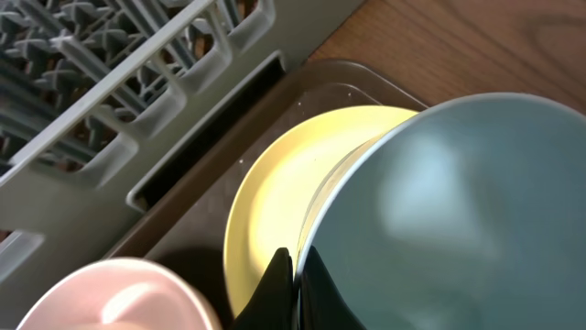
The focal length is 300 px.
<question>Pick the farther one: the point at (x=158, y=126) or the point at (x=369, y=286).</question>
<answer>point at (x=158, y=126)</answer>
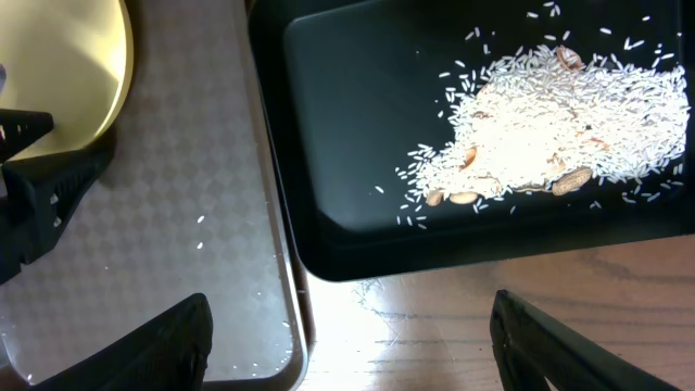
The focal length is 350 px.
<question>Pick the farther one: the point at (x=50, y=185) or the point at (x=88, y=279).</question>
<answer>point at (x=88, y=279)</answer>
